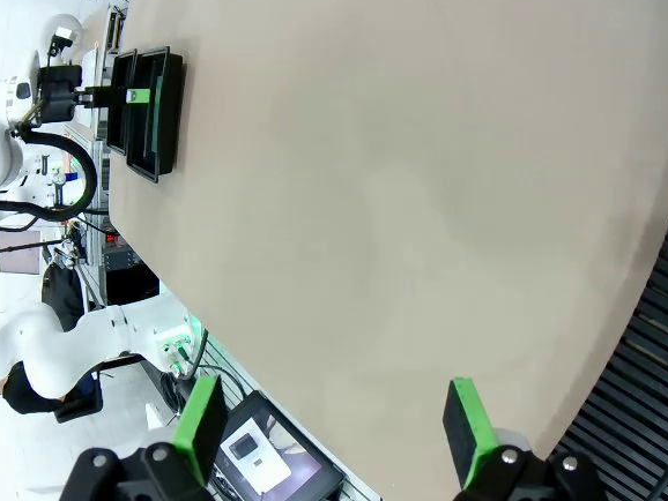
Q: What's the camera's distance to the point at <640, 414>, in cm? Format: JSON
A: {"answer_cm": 16.2}
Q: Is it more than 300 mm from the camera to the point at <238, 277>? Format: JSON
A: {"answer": true}
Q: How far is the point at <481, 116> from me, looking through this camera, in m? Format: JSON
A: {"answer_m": 0.237}
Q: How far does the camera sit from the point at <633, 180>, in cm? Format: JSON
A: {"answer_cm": 17.6}
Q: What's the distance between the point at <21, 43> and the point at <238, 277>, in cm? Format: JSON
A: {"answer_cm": 319.8}
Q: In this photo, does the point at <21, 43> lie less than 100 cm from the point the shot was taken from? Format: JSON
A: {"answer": false}
